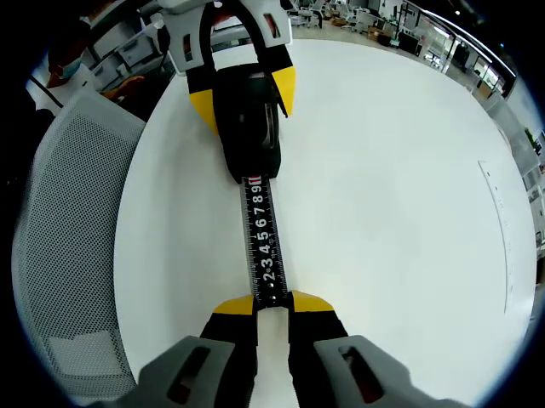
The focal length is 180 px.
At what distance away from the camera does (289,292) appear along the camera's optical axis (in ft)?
0.381

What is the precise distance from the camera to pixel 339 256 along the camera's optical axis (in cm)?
12.9

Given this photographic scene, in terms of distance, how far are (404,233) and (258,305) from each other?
0.444 ft

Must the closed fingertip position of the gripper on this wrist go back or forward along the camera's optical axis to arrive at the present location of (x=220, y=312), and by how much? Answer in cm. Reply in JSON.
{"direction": "back", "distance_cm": 4.8}

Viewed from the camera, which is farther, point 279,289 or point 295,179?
point 295,179

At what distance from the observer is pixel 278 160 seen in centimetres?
14.2

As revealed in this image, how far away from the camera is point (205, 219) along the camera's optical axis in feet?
0.487

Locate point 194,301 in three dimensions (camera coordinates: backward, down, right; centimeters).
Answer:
(-12.4, 7.5, -6.6)

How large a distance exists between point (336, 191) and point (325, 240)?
44 mm

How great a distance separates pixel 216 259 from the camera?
13.5 centimetres

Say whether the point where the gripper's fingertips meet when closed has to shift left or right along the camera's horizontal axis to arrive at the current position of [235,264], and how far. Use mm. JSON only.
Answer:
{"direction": "left", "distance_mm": 35}

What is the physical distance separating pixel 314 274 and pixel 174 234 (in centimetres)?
12.6

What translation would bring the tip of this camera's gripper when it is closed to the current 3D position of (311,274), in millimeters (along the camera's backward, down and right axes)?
(-1, -14, 23)

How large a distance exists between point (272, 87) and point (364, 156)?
11.2cm

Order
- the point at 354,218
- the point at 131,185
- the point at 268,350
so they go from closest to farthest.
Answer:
the point at 268,350 → the point at 354,218 → the point at 131,185

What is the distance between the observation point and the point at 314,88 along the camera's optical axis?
0.204m

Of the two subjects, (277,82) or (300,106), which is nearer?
(277,82)

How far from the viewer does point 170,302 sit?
124 mm

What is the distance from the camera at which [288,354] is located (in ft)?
0.343

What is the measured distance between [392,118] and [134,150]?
386mm

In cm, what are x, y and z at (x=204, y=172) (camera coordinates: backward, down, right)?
(-16.6, -3.8, -6.9)

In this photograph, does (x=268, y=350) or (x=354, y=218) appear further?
(x=354, y=218)

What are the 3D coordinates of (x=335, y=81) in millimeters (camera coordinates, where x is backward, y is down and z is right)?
(-213, -199, 94)

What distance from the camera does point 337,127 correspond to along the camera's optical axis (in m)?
0.175

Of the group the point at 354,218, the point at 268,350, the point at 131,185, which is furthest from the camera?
the point at 131,185

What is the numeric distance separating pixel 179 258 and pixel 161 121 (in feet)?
0.705

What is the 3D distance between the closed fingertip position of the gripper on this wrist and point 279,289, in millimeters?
12
